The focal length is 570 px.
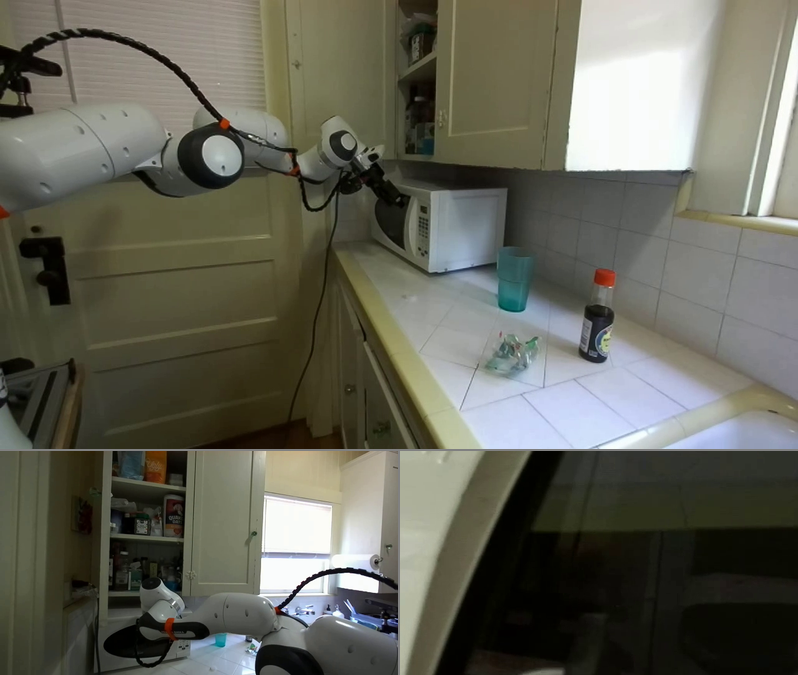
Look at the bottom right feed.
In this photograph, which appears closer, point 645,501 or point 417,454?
point 417,454

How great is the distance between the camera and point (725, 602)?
7.14 inches

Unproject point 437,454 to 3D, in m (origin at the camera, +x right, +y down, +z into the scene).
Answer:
(-0.049, -0.033, 0.180)

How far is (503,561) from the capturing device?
0.633 ft

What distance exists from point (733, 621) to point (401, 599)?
0.098m

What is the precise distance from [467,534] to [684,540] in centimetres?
7.2

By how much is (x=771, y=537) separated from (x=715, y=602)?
0.104 ft

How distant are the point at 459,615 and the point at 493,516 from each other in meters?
0.033

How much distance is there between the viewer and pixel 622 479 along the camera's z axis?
0.694ft

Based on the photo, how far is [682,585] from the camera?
0.610 feet

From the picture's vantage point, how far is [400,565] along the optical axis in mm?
162

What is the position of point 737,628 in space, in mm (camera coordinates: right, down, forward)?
(44, 21, 176)

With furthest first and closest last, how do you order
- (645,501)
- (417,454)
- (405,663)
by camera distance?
(645,501) > (417,454) > (405,663)

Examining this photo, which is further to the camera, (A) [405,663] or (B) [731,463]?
(B) [731,463]

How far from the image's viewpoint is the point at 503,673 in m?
0.175

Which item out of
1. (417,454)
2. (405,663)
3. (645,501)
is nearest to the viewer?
(405,663)

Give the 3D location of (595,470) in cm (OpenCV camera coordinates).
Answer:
(-0.1, -3.5, 21.5)

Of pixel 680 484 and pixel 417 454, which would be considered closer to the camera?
pixel 417 454

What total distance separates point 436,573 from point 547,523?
5.3cm

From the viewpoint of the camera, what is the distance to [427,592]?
0.521ft

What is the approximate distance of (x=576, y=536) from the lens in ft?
0.658

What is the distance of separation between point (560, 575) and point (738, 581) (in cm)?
6.0

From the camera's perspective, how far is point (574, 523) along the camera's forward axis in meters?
0.203
